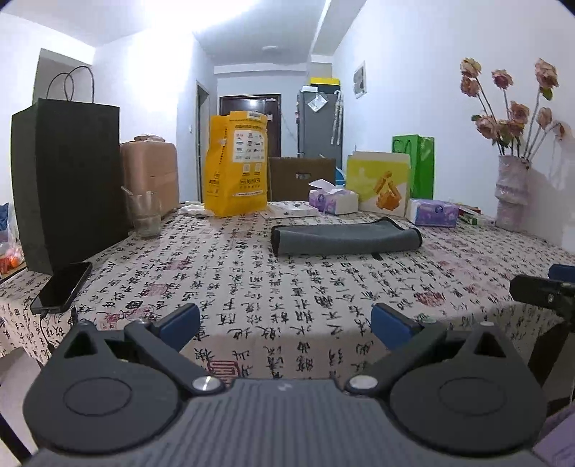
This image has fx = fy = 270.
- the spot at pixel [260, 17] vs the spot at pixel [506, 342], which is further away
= spot at pixel [260, 17]
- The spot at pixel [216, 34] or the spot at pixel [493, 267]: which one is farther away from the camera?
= spot at pixel [216, 34]
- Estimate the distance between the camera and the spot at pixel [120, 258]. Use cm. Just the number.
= 43.7
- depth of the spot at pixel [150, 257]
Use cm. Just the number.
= 45.1
